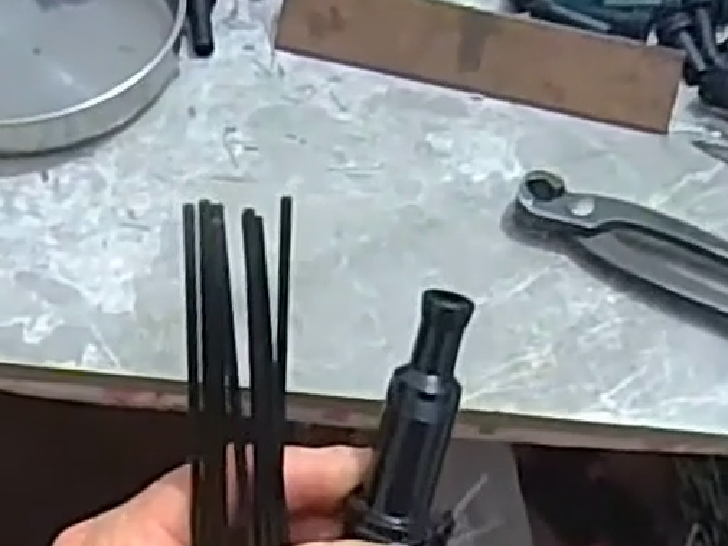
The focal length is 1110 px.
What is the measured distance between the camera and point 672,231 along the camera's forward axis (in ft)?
1.452

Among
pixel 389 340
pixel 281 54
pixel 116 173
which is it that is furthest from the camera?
pixel 281 54

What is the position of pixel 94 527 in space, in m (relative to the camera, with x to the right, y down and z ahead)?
(-0.065, 0.061, 0.269)

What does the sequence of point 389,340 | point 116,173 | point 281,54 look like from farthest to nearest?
point 281,54, point 116,173, point 389,340

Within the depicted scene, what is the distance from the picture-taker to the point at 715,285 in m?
0.430

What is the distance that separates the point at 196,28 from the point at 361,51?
0.076m

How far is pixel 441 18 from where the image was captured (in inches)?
19.73

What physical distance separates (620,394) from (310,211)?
0.144 m

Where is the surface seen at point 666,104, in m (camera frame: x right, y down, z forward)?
(0.134, -0.074, 0.486)

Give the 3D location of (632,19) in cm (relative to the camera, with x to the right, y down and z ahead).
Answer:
(12.9, -12.2, 52.9)

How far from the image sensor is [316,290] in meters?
0.433

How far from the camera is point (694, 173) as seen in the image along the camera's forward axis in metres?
0.482

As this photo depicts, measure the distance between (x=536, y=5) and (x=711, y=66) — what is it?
0.086 m

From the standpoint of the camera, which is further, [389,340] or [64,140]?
[64,140]

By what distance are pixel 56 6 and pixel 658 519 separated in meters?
0.889

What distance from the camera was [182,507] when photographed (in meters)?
0.274

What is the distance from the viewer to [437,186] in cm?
46.7

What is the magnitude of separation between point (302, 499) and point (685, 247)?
0.219 m

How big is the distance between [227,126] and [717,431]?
240 mm

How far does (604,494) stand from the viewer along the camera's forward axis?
1205 millimetres

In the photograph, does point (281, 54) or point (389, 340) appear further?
point (281, 54)

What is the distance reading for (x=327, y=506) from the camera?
0.948ft
